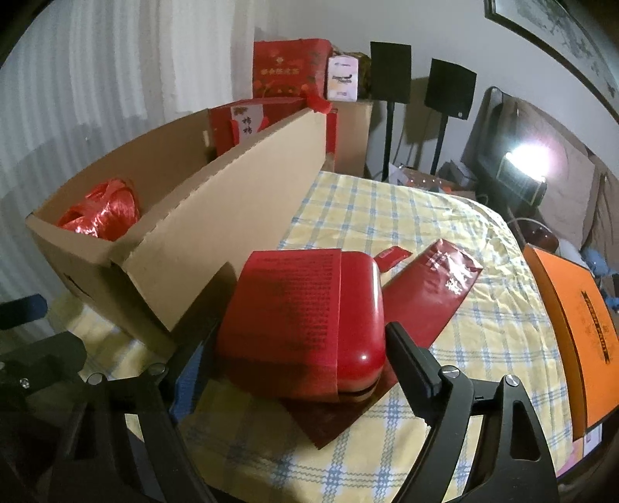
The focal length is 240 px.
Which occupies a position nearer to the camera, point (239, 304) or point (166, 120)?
point (239, 304)

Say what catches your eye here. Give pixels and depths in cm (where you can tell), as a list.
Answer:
- worktop (509, 335)
- red box (306, 325): 9.8 cm

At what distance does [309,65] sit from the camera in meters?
0.54

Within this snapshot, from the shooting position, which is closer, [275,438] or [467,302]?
[275,438]

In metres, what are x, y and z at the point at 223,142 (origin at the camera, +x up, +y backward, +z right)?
(0.170, -0.313, -0.120)

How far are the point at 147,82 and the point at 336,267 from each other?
0.50m

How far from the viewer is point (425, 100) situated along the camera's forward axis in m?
0.71

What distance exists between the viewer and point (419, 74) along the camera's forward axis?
0.72m

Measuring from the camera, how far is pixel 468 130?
0.80 metres

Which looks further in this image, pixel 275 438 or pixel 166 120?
pixel 166 120

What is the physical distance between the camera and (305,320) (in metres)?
0.10

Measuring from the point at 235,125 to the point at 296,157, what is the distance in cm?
12.8

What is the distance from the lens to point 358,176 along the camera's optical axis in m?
0.78

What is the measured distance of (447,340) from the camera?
0.524 feet

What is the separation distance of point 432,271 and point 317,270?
142 millimetres

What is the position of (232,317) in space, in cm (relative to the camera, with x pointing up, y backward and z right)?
(-2.8, -10.4, -3.3)

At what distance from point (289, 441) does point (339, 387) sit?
0.06 meters

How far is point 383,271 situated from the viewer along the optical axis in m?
0.21
